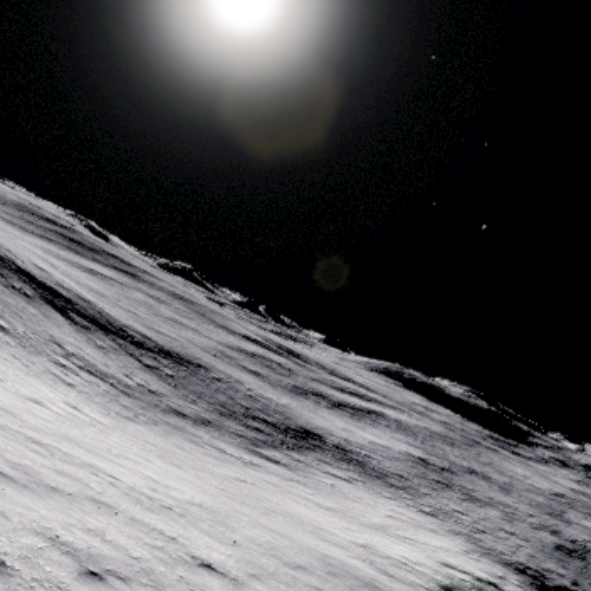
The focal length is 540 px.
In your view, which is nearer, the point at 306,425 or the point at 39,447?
the point at 39,447

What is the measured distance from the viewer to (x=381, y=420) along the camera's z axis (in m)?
73.8

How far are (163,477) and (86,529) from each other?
767cm

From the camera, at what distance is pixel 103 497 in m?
9.94

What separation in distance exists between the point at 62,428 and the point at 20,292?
26.9 meters

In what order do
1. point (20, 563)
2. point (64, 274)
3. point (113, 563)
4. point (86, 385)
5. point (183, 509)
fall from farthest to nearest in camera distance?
point (64, 274) > point (86, 385) > point (183, 509) > point (113, 563) > point (20, 563)

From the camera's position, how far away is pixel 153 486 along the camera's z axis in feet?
44.0

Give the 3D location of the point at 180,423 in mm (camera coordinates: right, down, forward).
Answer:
(-6399, 7444, 30770)

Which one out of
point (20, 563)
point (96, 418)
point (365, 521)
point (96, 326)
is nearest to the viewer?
point (20, 563)

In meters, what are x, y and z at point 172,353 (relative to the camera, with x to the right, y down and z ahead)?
(-11.03, 5.59, 50.31)

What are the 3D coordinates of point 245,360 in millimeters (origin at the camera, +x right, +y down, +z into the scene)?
(-6432, 9146, 73450)

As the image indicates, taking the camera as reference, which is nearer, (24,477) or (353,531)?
(24,477)

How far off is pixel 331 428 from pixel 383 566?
3489 cm

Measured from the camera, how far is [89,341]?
3892cm

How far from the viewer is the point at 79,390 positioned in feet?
85.8

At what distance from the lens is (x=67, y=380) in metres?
26.9

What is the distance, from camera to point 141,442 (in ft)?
70.6

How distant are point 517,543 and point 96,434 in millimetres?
33932

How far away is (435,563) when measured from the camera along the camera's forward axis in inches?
896

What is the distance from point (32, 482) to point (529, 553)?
38.3 meters

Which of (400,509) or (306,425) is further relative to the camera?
(306,425)

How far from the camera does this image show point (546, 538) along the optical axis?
142 ft

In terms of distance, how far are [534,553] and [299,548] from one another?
3130 centimetres
